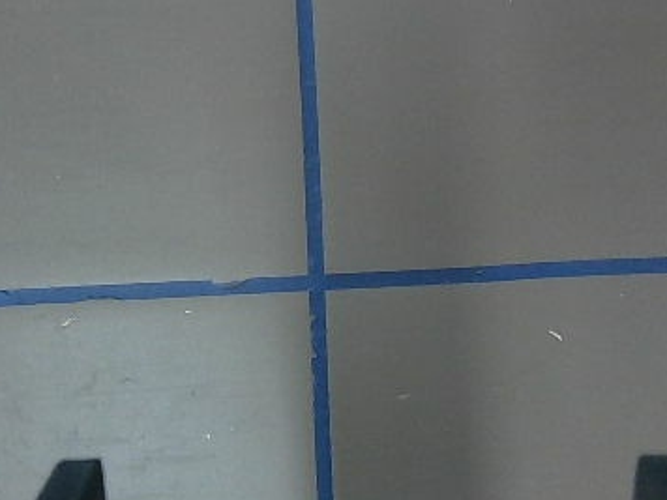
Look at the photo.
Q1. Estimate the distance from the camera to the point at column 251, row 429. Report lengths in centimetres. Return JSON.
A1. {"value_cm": 53.8}

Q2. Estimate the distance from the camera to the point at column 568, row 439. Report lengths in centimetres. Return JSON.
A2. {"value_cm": 55.2}

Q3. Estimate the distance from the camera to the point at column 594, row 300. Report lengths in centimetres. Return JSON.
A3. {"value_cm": 54.9}

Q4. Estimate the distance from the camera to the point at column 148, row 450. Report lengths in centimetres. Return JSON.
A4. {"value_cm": 53.4}

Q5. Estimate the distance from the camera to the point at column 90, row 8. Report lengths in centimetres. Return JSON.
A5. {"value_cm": 52.1}

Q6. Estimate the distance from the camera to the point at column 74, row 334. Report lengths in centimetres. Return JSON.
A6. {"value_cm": 52.8}

